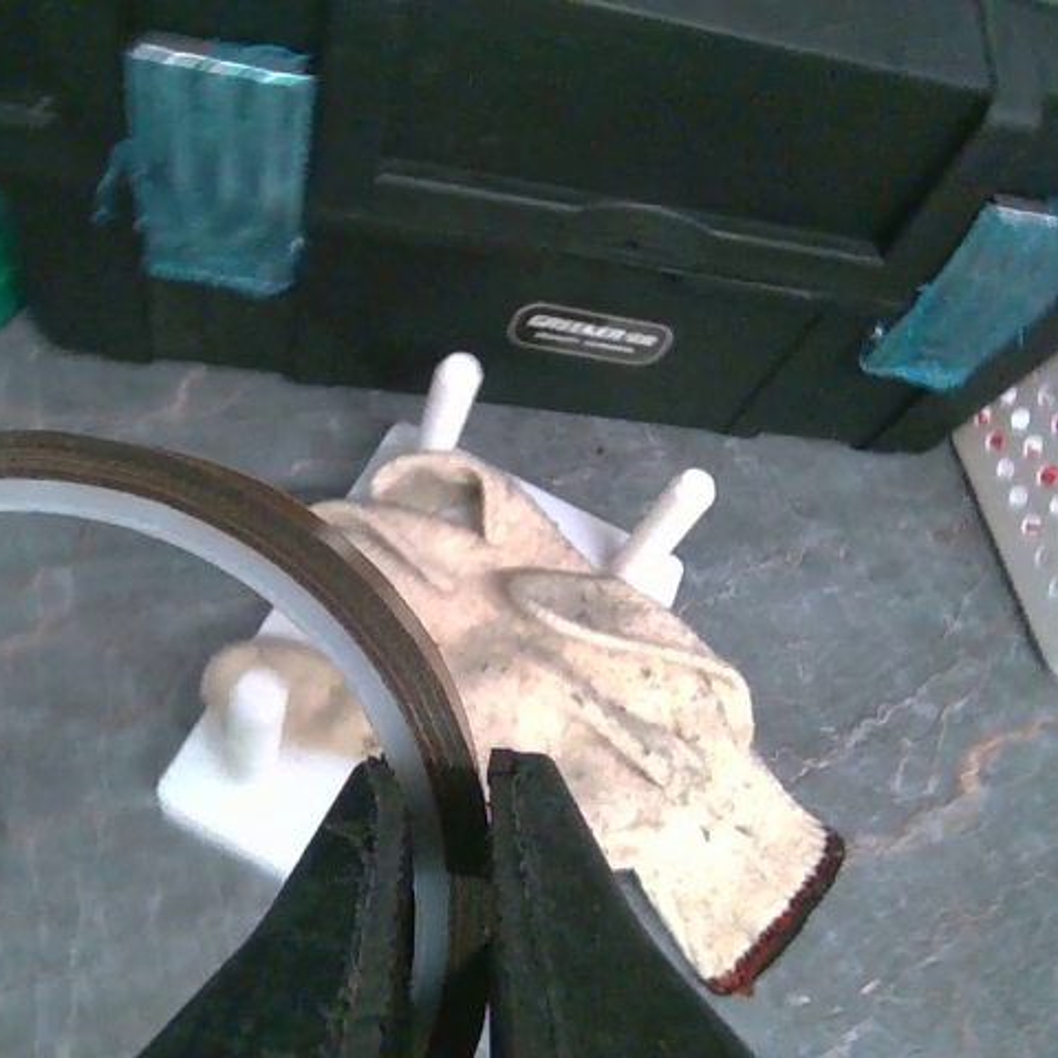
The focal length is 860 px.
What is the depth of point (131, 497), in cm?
8.7
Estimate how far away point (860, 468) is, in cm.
39.4
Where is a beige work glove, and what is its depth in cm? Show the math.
Location: (574, 671)
Edge pixels: (377, 476), (806, 913)
Size in the image = √((806 − 377)² + (913 − 476)²) = 612 px
Physical size ≈ 19.7 cm
Depth = focal length × physical size / size in the image = 860 × 19.7 / 612 = 27.7 cm
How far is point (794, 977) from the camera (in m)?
0.263
